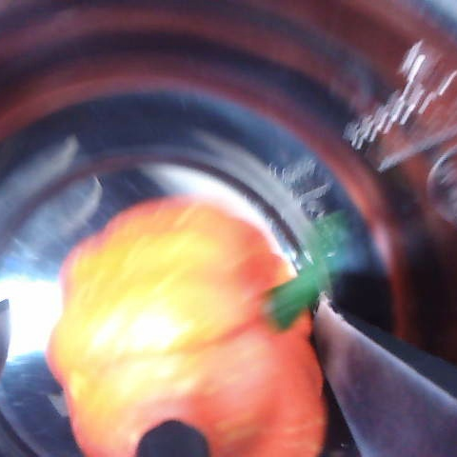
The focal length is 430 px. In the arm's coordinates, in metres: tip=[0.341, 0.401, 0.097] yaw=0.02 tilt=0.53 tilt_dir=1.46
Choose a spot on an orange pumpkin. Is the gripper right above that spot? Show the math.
Orange pumpkin: pixel (163, 335)
Spot straight below the gripper: (165, 310)
Gap right in the picture ≈ -0.003 m
Gap up in the picture ≈ -0.005 m
Picture right, in the arm's axes = (cos(yaw), sin(yaw)) = (cos(0.02), sin(0.02)) = (1.000, 0.020)
Picture up, in the arm's axes = (-sin(yaw), cos(yaw)) = (-0.020, 1.000)
Move = gap right × picture right + gap up × picture up = -0.003 × (1.000, 0.020) + (-0.005) × (-0.020, 1.000) = (-0.003, -0.005) m
Target = tip + move = (0.341, 0.401) + (-0.003, -0.005) = (0.338, 0.396) m
Distance to move = √((-0.003)² + (-0.005)²) = 0.006 m
Lined up (within 0.02 m)? 0.006 < 0.02, so yes
